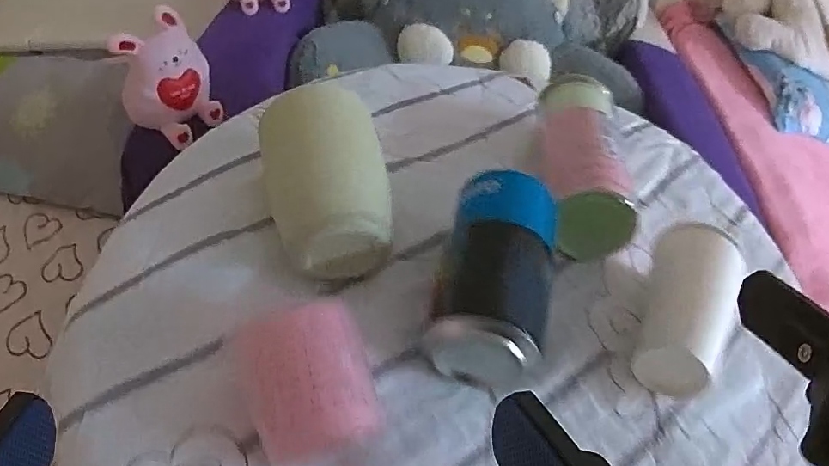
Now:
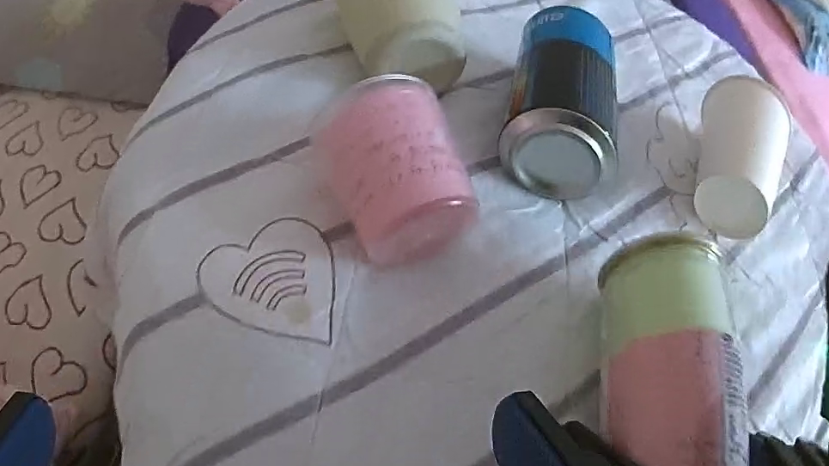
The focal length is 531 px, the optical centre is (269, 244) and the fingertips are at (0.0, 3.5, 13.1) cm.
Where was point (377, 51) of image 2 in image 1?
[300, 240]
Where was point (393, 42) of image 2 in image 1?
[315, 235]
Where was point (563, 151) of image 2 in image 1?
[483, 356]
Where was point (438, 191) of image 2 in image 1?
[340, 427]
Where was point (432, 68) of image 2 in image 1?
[356, 255]
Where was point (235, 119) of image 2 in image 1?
[163, 310]
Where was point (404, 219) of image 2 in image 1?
[309, 447]
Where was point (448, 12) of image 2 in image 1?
[373, 197]
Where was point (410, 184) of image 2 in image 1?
[312, 421]
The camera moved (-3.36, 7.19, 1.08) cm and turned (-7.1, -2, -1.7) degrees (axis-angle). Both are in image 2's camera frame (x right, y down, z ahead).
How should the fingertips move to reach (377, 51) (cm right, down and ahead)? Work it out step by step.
Match in image 1: (300, 240)
Lens distortion: too large to triangulate
Estimated depth ≈ 27.8 cm
Right of the camera ≈ 6.1 cm
Down from the camera ≈ -10.8 cm
From the fingertips = (right, down, depth) - fingertips = (6.1, -10.8, 27.8) - (0.0, 3.5, 13.1) = (6.1, -14.3, 14.7) cm
Would closing now pinch that exact spot? no
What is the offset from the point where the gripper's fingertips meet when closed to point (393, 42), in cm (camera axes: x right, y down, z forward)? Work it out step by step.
Match in image 1: (315, 235)
Lens distortion: too large to triangulate
Estimated depth ≈ 27.0 cm
Right of the camera ≈ 6.8 cm
Down from the camera ≈ -11.0 cm
From the fingertips = (right, down, depth) - fingertips = (6.8, -11.0, 27.0) - (0.0, 3.5, 13.1) = (6.8, -14.5, 13.9) cm
Would closing now pinch that exact spot? no
